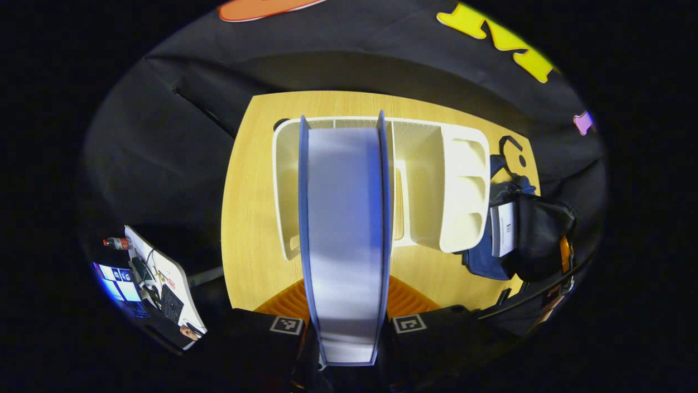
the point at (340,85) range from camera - 406 mm.
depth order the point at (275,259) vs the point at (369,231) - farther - The point at (275,259).
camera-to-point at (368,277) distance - 89 mm.
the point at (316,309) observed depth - 85 mm.
